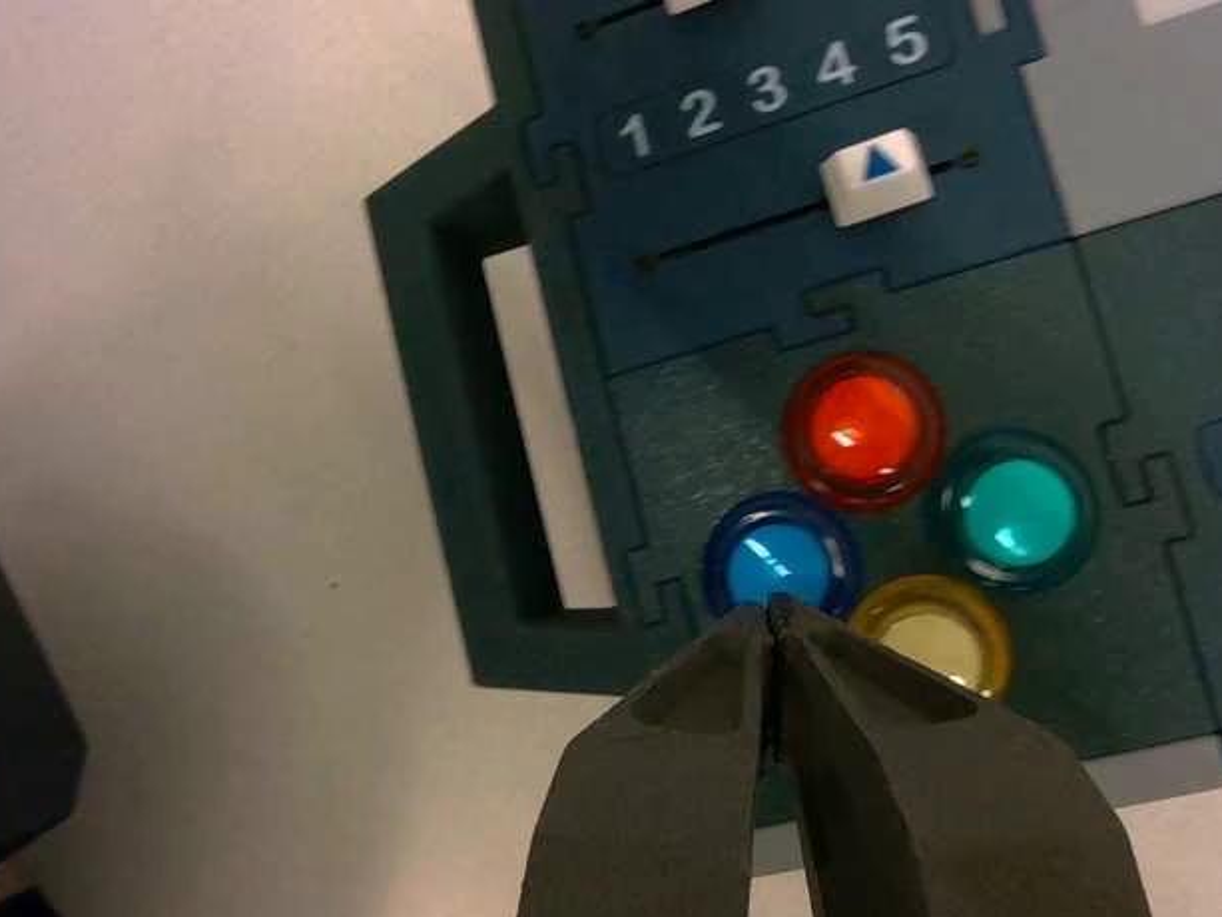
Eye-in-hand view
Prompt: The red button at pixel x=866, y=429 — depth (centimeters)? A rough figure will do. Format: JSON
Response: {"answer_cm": 16}

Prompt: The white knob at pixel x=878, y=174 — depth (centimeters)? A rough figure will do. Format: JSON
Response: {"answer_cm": 16}

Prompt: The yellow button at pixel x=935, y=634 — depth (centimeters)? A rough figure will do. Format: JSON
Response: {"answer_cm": 16}

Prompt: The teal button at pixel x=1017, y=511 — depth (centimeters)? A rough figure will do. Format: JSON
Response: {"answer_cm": 16}

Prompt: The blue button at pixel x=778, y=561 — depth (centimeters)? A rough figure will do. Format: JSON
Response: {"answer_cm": 17}

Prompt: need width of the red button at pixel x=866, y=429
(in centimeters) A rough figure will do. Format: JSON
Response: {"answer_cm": 3}

